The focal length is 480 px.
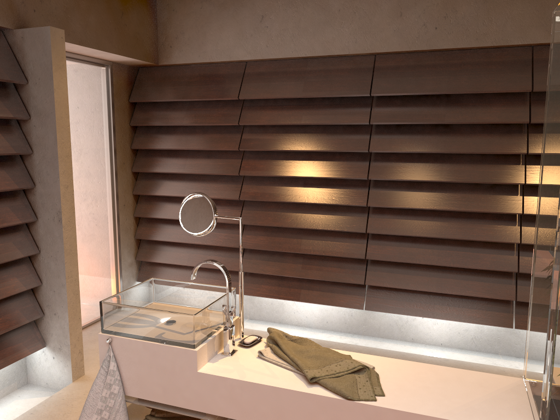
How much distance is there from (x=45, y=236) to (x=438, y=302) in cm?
256

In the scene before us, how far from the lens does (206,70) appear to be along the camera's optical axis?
3.81 meters

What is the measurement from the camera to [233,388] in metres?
1.66

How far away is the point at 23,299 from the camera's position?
2.77 metres

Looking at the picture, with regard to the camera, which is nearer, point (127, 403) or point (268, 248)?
point (127, 403)

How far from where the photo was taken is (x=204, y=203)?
2017 millimetres

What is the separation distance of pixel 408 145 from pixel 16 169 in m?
2.39

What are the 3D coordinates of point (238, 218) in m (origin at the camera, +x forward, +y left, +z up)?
(1.92, 0.16, -0.03)

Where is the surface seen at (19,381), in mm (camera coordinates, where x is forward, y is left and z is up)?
(2913, 1565, -1030)

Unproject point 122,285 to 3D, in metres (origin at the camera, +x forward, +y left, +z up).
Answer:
(4.01, 1.30, -0.63)

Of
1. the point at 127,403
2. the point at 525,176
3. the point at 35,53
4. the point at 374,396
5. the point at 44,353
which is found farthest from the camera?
the point at 525,176

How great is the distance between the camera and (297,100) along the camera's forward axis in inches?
140

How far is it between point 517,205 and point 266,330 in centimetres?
202

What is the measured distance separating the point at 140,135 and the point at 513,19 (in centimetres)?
284

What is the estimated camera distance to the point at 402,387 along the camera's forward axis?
63.1 inches

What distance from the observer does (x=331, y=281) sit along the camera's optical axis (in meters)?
3.57

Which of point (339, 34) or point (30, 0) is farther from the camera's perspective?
point (339, 34)

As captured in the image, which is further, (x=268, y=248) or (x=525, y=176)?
(x=268, y=248)

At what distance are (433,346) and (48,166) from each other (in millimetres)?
2817

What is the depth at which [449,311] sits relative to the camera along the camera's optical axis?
3.32 m

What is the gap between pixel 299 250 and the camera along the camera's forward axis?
3.61 m

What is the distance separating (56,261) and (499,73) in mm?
2903

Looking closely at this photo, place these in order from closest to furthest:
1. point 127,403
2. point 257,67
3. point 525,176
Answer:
1. point 127,403
2. point 525,176
3. point 257,67
